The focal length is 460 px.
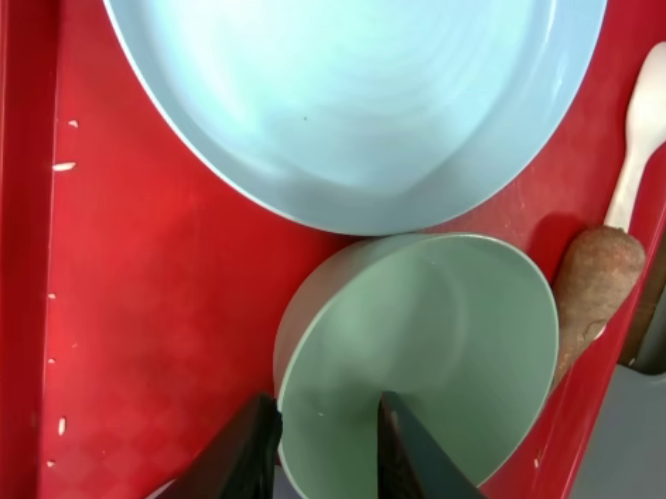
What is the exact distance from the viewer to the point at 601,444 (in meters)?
0.292

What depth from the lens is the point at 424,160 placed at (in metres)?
0.187

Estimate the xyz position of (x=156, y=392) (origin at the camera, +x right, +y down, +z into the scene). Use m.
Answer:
(-0.069, 0.056, 0.178)

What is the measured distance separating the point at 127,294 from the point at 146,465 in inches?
2.91

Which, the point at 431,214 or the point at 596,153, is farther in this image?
the point at 596,153

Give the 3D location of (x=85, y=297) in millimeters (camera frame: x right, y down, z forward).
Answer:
(-86, 17, 159)

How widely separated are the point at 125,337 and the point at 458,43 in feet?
0.560

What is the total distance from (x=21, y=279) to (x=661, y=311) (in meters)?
0.336

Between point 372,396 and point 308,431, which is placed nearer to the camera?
point 308,431

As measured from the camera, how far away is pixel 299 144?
0.167 m

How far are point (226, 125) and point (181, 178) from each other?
0.025m

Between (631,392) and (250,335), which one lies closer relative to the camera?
(250,335)

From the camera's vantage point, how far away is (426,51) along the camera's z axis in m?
0.178

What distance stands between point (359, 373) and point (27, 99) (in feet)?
0.502

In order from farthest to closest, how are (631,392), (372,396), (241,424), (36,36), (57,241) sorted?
(631,392), (372,396), (57,241), (36,36), (241,424)

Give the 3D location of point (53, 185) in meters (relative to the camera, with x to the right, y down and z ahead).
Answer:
(-0.090, -0.020, 0.145)

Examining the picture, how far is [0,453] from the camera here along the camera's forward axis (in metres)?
0.148

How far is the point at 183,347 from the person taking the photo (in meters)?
0.177

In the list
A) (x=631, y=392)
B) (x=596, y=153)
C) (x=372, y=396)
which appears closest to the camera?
(x=372, y=396)

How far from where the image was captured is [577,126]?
0.221m

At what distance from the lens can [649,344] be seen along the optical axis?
0.286 m

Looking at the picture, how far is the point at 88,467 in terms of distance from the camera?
17.4cm

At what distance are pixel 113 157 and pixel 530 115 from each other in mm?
160
